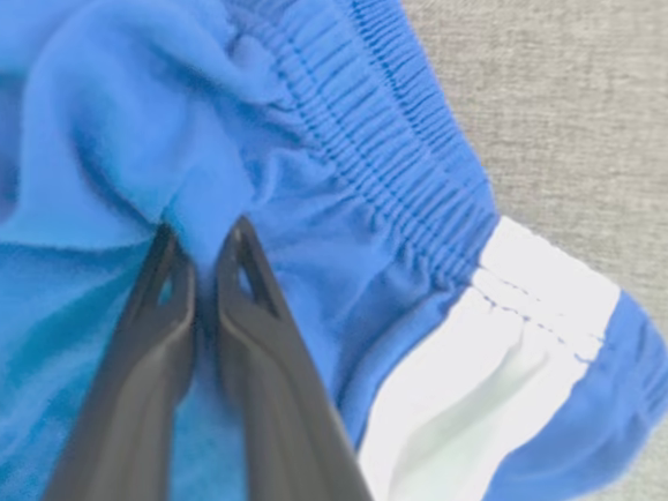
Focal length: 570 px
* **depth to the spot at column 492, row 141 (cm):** 14.1
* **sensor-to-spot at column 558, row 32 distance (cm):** 13.6
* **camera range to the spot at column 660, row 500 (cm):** 17.0
